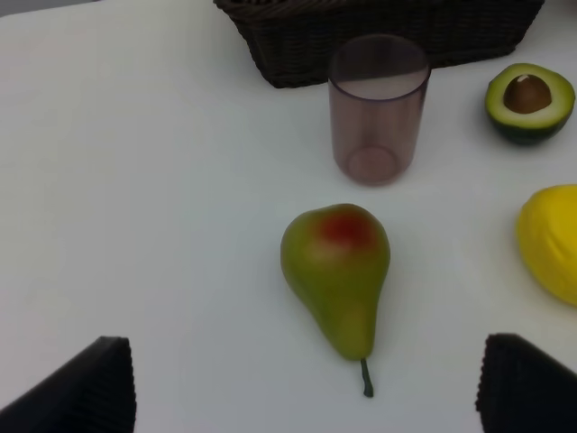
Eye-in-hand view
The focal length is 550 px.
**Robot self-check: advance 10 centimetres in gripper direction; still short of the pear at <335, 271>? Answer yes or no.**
Yes

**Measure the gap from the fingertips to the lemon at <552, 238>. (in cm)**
Approx. 27.1 centimetres

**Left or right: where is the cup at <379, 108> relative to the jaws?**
Right

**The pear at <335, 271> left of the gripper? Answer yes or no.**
No

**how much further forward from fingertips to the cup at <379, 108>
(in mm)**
Approx. 252 millimetres

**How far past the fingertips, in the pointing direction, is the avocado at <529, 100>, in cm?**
Approx. 31.5 centimetres

